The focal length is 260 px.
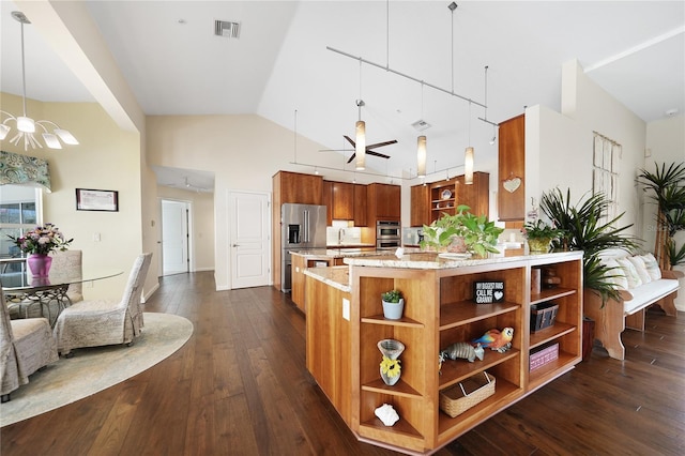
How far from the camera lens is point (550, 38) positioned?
2686 mm

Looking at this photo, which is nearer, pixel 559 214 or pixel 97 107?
pixel 559 214

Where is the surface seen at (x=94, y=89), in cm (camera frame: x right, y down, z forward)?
(-292, -164, 302)

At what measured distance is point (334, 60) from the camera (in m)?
3.69

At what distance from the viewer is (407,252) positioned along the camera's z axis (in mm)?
2424

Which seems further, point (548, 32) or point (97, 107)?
point (97, 107)

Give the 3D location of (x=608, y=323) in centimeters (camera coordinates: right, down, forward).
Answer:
(266, 96, 256)

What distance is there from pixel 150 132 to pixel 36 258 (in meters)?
3.23

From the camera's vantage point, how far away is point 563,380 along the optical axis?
2.15m

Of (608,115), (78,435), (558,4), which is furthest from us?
(608,115)

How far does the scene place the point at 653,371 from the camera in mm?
2258

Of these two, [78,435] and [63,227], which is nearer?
[78,435]

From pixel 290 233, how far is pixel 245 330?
241cm

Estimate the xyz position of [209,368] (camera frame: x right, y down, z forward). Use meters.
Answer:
(-1.21, 1.28, 2.32)

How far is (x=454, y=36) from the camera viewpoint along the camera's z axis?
294cm

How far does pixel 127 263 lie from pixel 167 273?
3415 mm

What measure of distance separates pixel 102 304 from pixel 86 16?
2.87 m

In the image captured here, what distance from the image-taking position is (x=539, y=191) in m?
2.70

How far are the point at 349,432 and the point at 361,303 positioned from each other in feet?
2.68

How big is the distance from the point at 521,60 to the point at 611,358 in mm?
3342

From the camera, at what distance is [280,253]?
17.3 ft

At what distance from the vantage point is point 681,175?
3859 mm

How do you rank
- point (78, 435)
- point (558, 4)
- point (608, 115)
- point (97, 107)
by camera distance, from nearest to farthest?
point (78, 435)
point (558, 4)
point (608, 115)
point (97, 107)
